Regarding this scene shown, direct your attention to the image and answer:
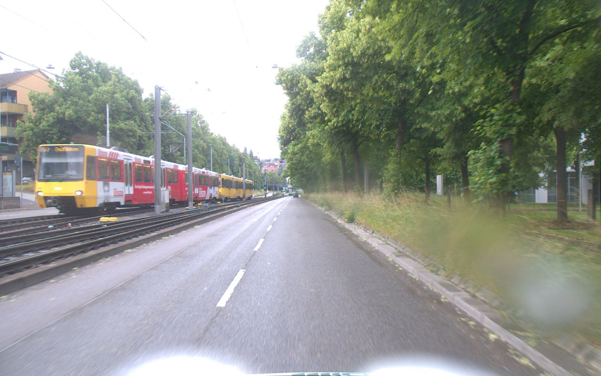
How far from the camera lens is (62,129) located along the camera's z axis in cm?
6046

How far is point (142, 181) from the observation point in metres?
32.9

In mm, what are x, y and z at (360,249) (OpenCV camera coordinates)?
(1415, 1572, 12934)

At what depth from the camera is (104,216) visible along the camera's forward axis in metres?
25.1

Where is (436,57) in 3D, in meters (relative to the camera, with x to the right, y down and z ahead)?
(2.69, -2.49, 10.37)

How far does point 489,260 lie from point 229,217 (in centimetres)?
2037

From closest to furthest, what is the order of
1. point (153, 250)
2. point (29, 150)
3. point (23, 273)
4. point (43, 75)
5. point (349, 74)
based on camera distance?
1. point (23, 273)
2. point (153, 250)
3. point (349, 74)
4. point (29, 150)
5. point (43, 75)

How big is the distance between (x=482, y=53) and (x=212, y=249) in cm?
758

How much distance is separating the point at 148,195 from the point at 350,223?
59.9 feet

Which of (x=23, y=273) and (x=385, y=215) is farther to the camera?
(x=385, y=215)

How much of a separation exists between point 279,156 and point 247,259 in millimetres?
69231

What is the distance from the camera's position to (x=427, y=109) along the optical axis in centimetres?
1827

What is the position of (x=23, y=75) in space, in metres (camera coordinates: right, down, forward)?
(-36.81, -13.59, 66.04)

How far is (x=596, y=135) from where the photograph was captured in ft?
60.8

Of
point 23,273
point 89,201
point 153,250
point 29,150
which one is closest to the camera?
point 23,273

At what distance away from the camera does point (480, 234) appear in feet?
28.0

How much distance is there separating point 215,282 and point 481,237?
4.33 m

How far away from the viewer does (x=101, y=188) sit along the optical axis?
1039 inches

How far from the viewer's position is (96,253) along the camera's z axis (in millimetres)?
10445

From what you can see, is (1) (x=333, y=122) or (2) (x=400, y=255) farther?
(1) (x=333, y=122)

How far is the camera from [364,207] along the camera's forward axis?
63.4 ft

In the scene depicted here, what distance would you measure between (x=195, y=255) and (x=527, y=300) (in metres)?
7.69

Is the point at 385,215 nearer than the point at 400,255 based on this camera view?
No
